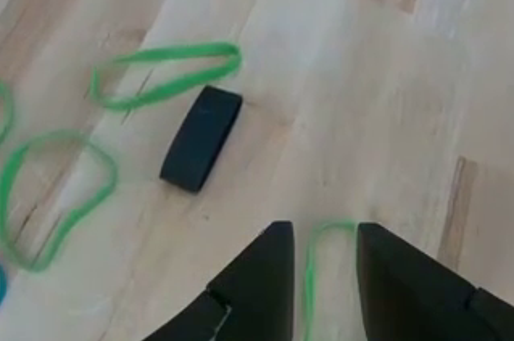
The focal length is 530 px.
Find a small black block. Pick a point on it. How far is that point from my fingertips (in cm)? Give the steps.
Where the fingertips would meet: at (338, 251), depth ≈ 10.9 cm
Small black block: at (205, 129), depth ≈ 24.8 cm
Forward = object depth - fingertip depth = 24.8 - 10.9 = 13.9 cm
Right of the fingertips ≈ -4.9 cm
Down from the fingertips ≈ -3.4 cm
Total distance = sqrt(forward^2 + right^2 + down^2) = sqrt(13.9^2 + (-4.9)^2 + (-3.4)^2) = 15.1 cm
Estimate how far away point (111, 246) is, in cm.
23.5
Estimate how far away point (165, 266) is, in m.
0.235
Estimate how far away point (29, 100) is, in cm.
25.6
